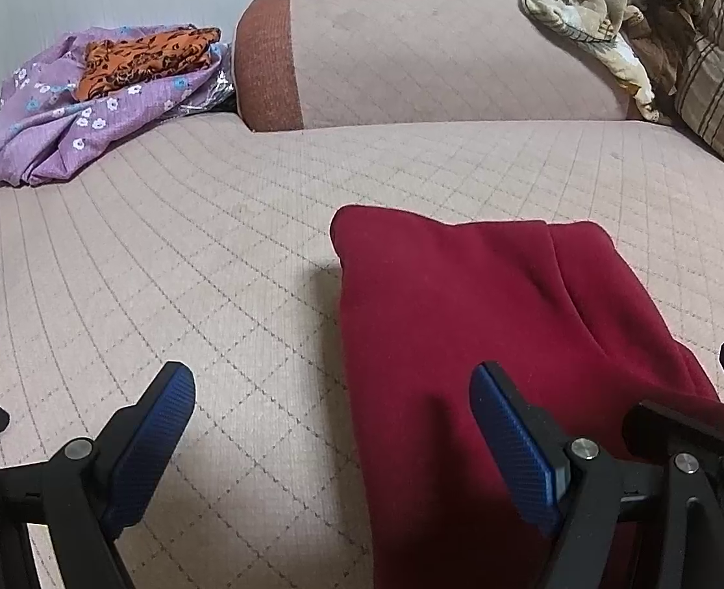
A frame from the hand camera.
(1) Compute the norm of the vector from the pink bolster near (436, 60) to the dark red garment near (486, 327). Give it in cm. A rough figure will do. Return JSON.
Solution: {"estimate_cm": 51}
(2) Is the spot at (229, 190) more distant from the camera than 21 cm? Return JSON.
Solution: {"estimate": true}
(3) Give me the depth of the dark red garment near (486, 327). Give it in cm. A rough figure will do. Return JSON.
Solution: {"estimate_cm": 18}
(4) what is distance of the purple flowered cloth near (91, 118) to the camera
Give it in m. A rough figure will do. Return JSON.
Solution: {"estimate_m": 0.45}
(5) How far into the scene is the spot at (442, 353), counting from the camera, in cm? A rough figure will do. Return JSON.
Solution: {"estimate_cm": 16}
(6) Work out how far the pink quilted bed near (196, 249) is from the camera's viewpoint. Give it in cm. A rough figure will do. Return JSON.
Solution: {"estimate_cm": 32}
